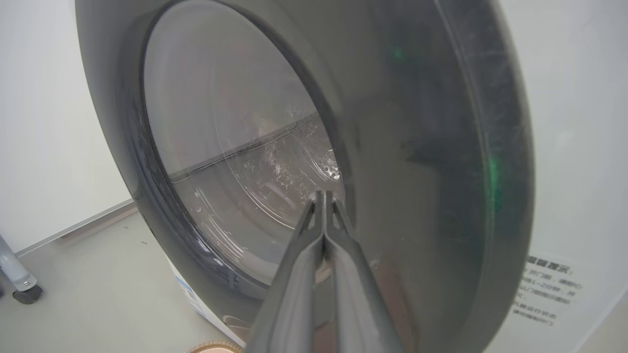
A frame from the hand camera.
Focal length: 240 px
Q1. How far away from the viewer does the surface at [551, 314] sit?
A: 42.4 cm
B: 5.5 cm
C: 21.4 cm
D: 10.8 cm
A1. D

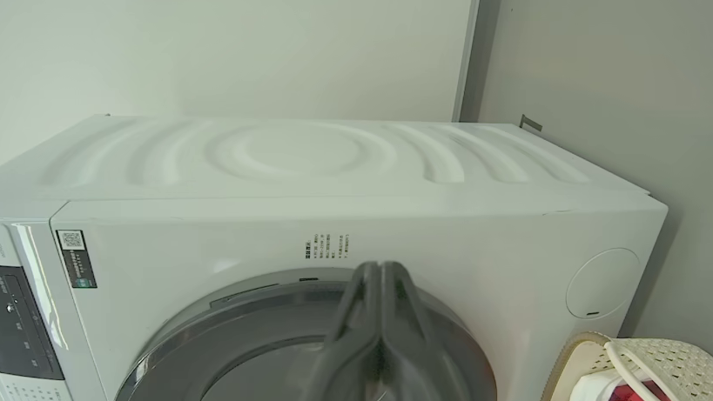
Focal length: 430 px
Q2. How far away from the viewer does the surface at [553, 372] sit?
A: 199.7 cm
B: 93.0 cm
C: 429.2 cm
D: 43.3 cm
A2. D

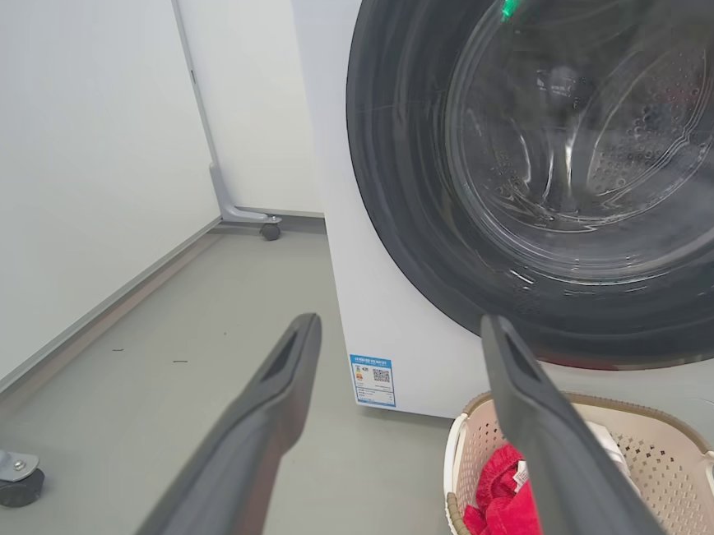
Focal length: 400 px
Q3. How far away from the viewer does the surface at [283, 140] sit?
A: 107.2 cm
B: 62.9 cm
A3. A

